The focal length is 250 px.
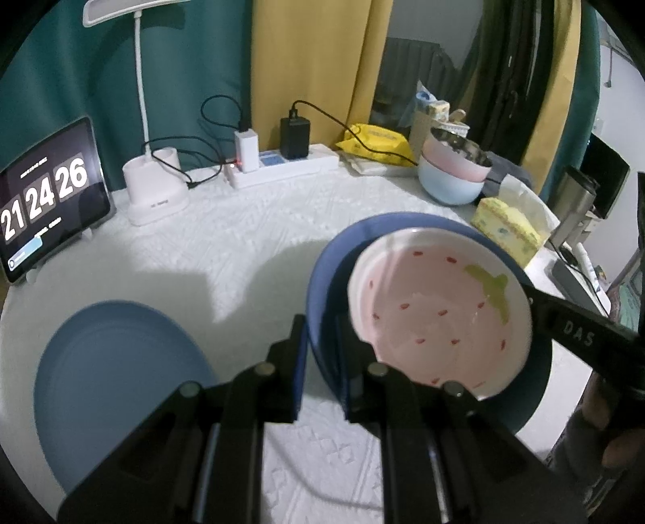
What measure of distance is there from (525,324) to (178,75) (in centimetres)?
48.3

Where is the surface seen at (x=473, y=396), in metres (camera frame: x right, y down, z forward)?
(0.049, 0.043, 0.059)

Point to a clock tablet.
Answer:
(44, 198)

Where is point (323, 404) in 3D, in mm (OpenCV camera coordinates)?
(2, 109, 164)

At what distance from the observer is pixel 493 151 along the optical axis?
2.731ft

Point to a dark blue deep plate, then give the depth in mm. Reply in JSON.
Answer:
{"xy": [323, 274], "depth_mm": 142}

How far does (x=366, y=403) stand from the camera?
0.07 meters

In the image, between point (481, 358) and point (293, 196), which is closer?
point (481, 358)

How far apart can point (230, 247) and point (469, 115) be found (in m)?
1.21

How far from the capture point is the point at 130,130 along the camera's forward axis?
0.875ft

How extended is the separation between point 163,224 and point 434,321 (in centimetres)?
33.4

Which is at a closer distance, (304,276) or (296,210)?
(304,276)

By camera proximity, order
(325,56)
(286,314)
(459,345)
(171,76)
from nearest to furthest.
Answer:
(459,345), (286,314), (171,76), (325,56)

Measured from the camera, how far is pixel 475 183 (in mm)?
309

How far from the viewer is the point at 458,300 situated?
0.549 ft

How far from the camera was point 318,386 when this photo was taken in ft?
0.57

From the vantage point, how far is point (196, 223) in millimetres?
292

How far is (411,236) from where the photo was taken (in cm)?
16.5

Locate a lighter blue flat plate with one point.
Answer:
(113,371)

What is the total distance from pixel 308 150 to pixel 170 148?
0.780 ft
